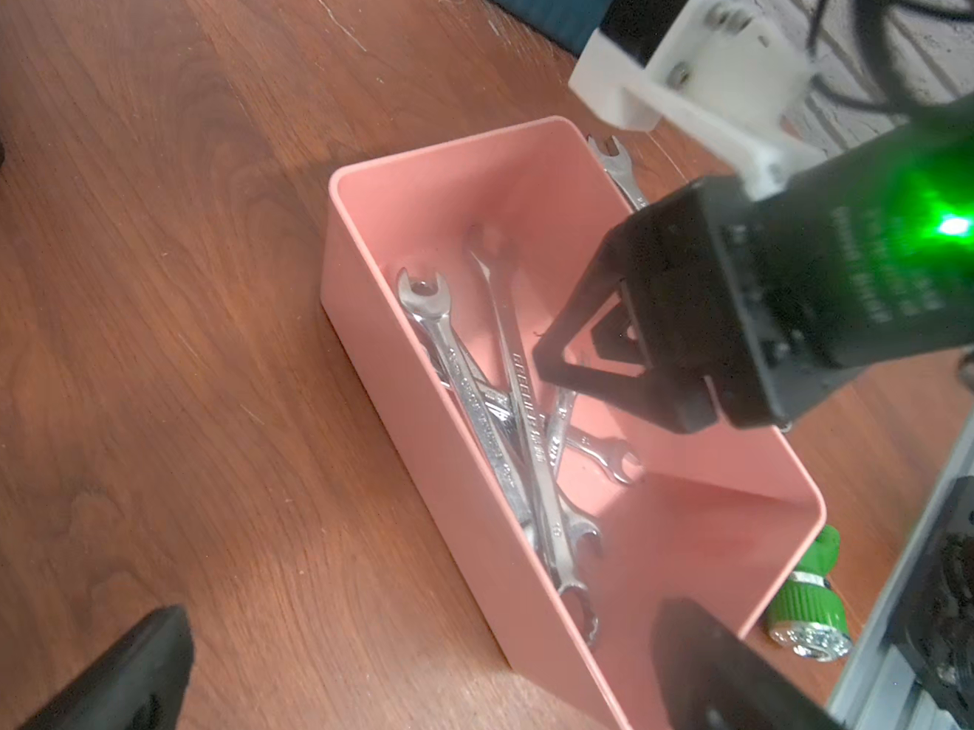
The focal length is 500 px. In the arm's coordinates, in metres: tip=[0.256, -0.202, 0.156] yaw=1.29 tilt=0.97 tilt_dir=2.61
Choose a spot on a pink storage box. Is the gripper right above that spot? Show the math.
Pink storage box: at (721, 514)
Where the gripper would land: (315, 600)
Gap right in the image ≈ 0.207 m
Gap up in the image ≈ 0.038 m
Image right, in the arm's axes = (cos(yaw), sin(yaw)) = (cos(1.29), sin(1.29)) = (0.277, 0.961)
Image up, in the arm's axes = (-sin(yaw), cos(yaw)) = (-0.961, 0.277)
Move = gap right × image right + gap up × image up = 0.207 × (0.277, 0.961) + 0.038 × (-0.961, 0.277) = (0.021, 0.209) m
Goal = tip + move = (0.256, -0.202) + (0.021, 0.209) = (0.277, 0.007) m
Length of the move = √(0.021² + 0.209²) = 0.210 m
Lined up (within 0.02 m)? 0.210 ≥ 0.02, so no
